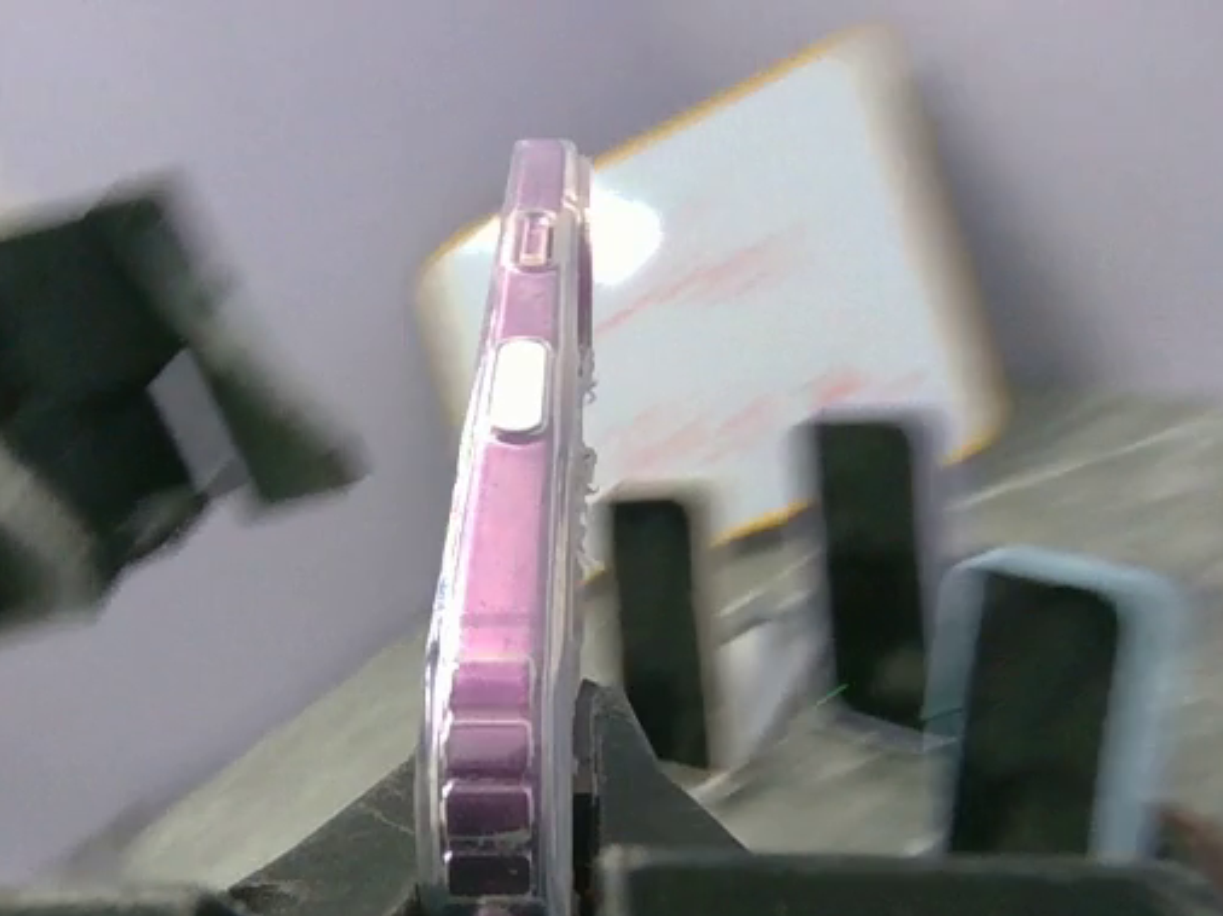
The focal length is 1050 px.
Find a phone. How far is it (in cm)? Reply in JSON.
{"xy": [1062, 627], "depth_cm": 33.7}
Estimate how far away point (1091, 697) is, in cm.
32.8
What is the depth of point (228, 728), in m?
0.849
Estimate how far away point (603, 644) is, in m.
0.558
